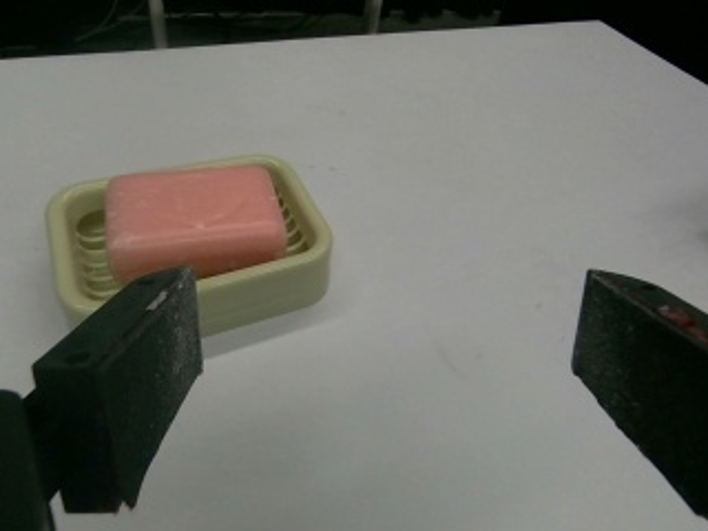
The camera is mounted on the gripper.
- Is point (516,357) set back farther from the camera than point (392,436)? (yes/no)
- yes
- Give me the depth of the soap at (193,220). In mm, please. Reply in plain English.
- Its depth is about 206 mm.
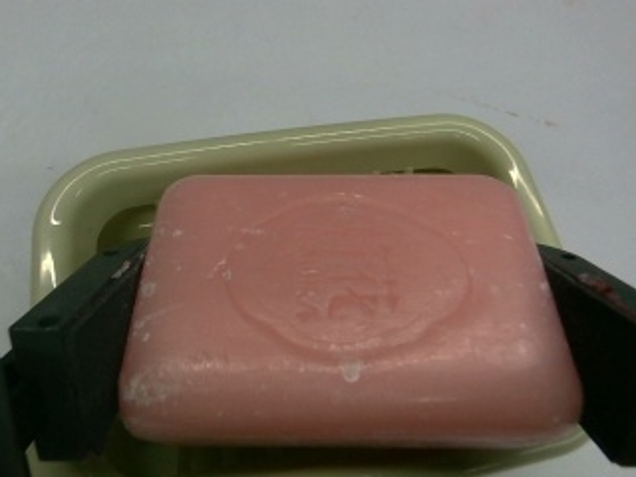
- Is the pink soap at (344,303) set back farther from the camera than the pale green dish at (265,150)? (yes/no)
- no
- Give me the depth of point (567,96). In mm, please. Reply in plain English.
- Its depth is about 172 mm.
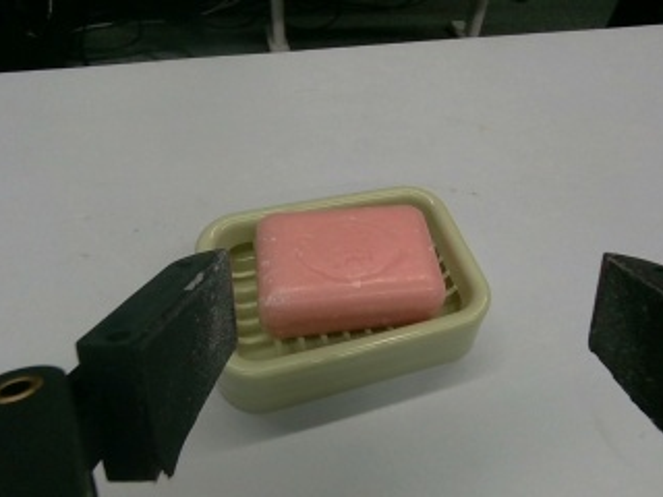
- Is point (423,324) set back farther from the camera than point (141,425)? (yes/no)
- yes
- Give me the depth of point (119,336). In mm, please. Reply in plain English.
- Its depth is about 68 mm.
